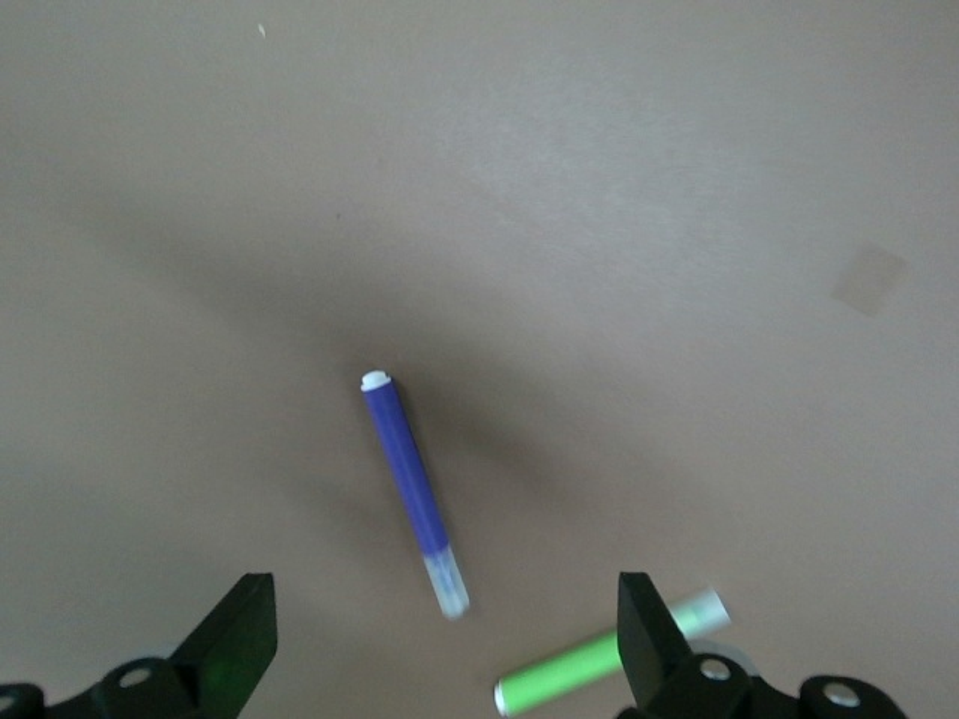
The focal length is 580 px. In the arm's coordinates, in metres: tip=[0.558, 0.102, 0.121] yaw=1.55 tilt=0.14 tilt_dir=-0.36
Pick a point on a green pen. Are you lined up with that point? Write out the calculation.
Green pen: at (600, 673)
Where the gripper would land: (475, 435)
Offset right in the picture ≈ 0.063 m
Offset up in the picture ≈ -0.129 m
Picture right, in the arm's axes = (cos(yaw), sin(yaw)) = (cos(1.55), sin(1.55)) = (0.021, 1.000)
Picture up, in the arm's axes = (-sin(yaw), cos(yaw)) = (-1.000, 0.021)
Move = offset right * picture right + offset up * picture up = 0.063 * (0.021, 1.000) + (-0.129) * (-1.000, 0.021) = (0.130, 0.060) m
New position = tip + move = (0.558, 0.102) + (0.130, 0.060) = (0.688, 0.162) m
Length of the move = sqrt(0.130^2 + 0.060^2) = 0.143 m
Lined up (within 0.02 m)? 0.143 >= 0.02, so no
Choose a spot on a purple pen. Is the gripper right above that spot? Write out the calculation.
Purple pen: at (408, 487)
Where the gripper would land: (475, 435)
Offset right in the picture ≈ -0.033 m
Offset up in the picture ≈ -0.024 m
Picture right, in the arm's axes = (cos(yaw), sin(yaw)) = (cos(1.55), sin(1.55)) = (0.021, 1.000)
Picture up, in the arm's axes = (-sin(yaw), cos(yaw)) = (-1.000, 0.021)
Move = offset right * picture right + offset up * picture up = -0.033 * (0.021, 1.000) + (-0.024) * (-1.000, 0.021) = (0.023, -0.034) m
New position = tip + move = (0.558, 0.102) + (0.023, -0.034) = (0.581, 0.068) m
Length of the move = sqrt(0.023^2 + (-0.034)^2) = 0.041 m
Lined up (within 0.02 m)? 0.041 >= 0.02, so no
